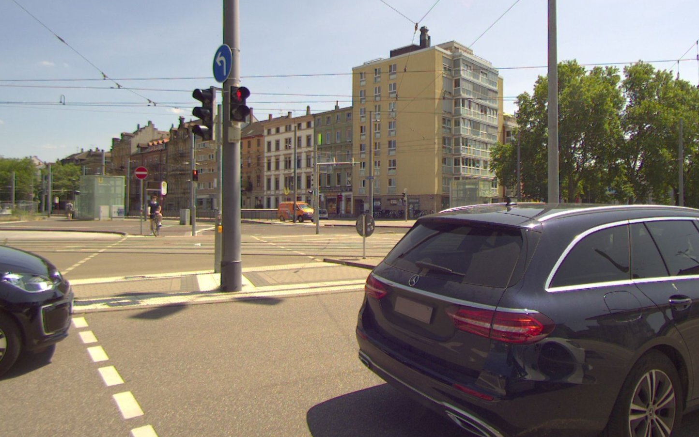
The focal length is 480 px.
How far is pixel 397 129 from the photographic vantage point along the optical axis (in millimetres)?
68391

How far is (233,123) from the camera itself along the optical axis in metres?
7.69

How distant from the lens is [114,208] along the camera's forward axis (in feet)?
154

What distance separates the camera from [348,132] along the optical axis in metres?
75.3

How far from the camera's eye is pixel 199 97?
300 inches

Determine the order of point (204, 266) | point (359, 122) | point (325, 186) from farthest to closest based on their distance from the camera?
point (325, 186), point (359, 122), point (204, 266)

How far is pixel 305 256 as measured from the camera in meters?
13.1

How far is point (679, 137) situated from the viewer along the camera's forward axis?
182 feet

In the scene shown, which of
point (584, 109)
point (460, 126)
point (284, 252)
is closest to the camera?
point (284, 252)

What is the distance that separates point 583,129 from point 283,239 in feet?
160

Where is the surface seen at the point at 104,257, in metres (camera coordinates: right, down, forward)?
(-6.37, 0.96, 12.73)

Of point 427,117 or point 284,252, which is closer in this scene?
point 284,252

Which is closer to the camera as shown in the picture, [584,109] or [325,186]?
[584,109]

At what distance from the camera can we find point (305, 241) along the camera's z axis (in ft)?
58.1

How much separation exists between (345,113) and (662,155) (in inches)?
1742

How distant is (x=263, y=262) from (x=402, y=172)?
57.6 metres

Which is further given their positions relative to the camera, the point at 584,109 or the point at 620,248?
the point at 584,109

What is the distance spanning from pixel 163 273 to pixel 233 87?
4.49 m

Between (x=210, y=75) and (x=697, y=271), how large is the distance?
7.03m

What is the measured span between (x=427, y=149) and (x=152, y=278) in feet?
192

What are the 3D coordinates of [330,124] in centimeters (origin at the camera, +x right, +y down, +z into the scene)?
(-311, -1486, 7812)

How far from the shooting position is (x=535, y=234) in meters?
2.63

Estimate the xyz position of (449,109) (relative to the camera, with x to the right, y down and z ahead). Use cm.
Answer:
(1434, -1507, 6742)
